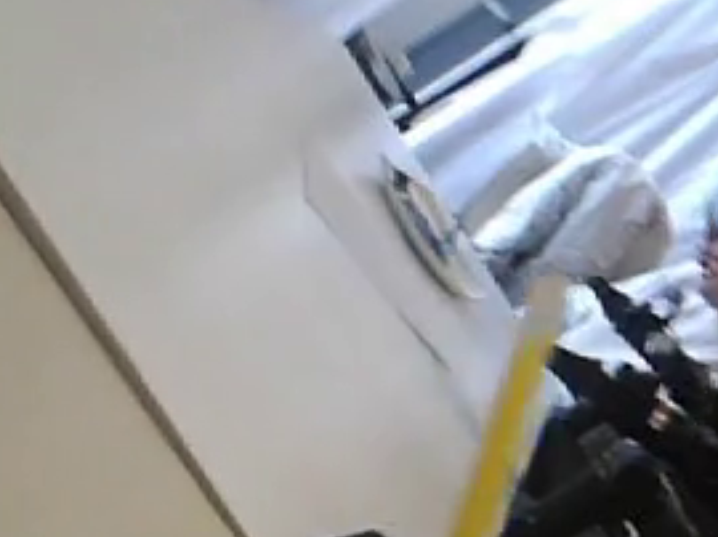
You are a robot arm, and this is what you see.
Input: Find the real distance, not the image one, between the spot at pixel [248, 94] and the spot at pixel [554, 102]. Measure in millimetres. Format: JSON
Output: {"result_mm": 2411}
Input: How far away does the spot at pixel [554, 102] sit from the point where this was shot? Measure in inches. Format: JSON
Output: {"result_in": 150.5}
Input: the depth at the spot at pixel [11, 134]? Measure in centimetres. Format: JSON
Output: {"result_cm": 88.7}
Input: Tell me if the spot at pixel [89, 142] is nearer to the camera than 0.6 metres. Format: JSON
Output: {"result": false}
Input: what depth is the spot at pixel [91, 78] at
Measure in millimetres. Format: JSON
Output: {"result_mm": 1090}
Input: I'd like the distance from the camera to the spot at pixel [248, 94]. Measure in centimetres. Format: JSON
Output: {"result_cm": 153.3}
